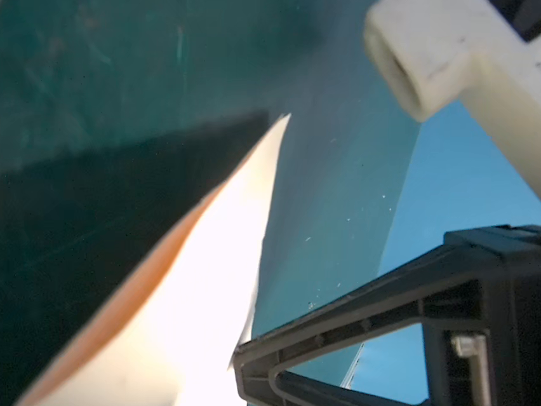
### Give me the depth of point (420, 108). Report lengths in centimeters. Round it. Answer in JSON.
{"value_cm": 12}

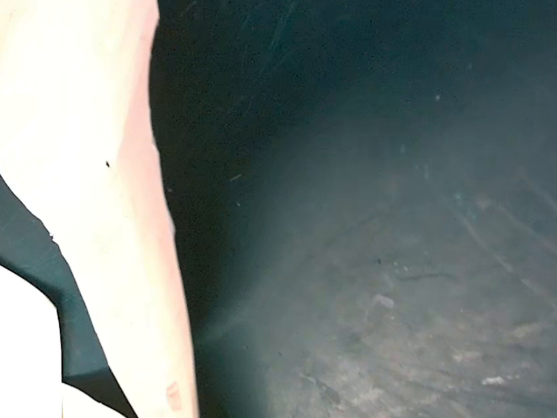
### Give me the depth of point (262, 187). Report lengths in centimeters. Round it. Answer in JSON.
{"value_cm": 16}

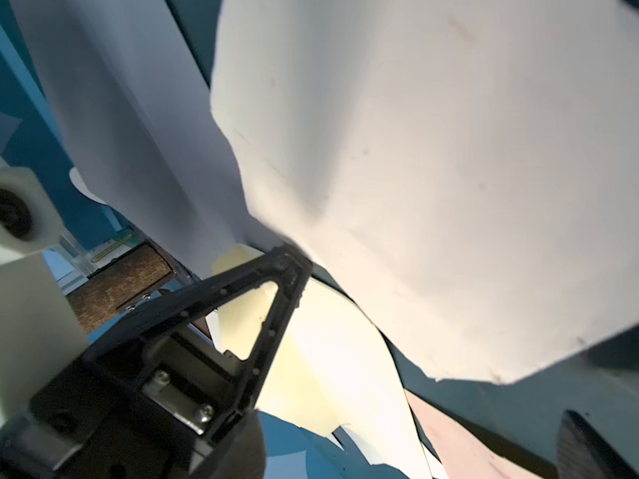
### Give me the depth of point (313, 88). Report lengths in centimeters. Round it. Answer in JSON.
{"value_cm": 10}

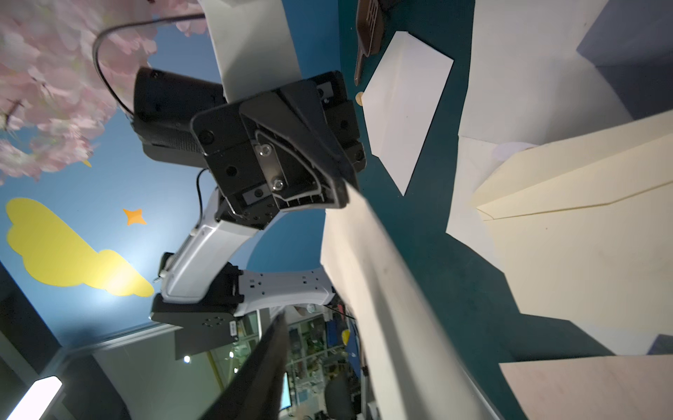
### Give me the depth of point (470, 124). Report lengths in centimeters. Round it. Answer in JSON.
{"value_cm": 27}

